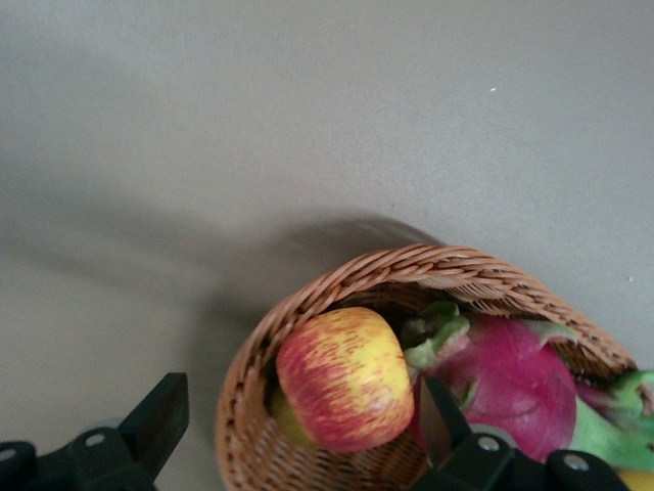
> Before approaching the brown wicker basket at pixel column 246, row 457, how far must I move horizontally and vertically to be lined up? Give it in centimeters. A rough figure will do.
4 left, 8 down
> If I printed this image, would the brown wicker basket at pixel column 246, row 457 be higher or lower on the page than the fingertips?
lower
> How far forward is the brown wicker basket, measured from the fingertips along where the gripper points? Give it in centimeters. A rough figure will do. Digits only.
8
